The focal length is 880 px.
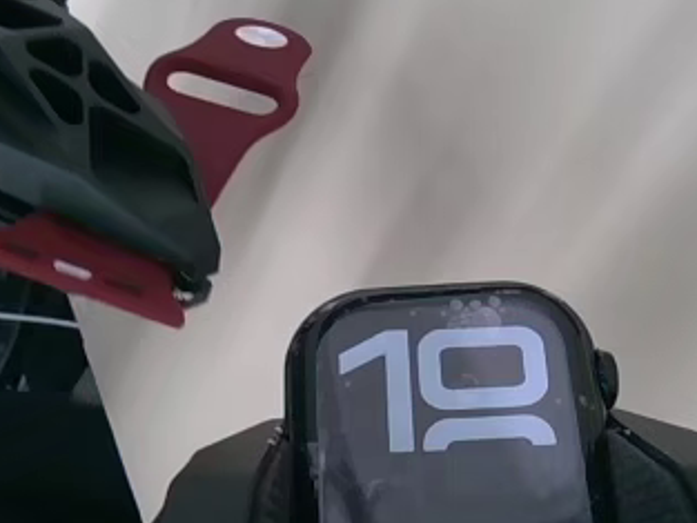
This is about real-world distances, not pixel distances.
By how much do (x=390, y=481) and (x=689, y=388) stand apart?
0.237 feet

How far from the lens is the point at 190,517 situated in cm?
7.6

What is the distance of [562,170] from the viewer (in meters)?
0.174

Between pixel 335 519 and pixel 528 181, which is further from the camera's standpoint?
pixel 528 181

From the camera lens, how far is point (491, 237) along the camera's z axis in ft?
0.609

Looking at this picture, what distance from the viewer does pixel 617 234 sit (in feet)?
0.523

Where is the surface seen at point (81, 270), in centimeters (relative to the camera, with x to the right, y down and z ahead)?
(-3.4, 0.1, 11.3)

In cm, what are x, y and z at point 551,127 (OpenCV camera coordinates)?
(4.0, -2.6, 17.8)

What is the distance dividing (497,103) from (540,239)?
0.034m

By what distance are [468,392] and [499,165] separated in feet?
0.325

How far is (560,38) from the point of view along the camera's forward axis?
0.181m

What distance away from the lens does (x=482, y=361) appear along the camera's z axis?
0.099 m

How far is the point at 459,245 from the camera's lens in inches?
7.58

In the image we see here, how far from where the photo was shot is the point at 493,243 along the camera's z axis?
18.5 cm

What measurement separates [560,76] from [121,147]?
95 millimetres

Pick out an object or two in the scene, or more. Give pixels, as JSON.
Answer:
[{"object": "held strap", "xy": [226, 96]}]

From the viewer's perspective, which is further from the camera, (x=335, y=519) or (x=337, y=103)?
(x=337, y=103)

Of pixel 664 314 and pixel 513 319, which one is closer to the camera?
pixel 513 319
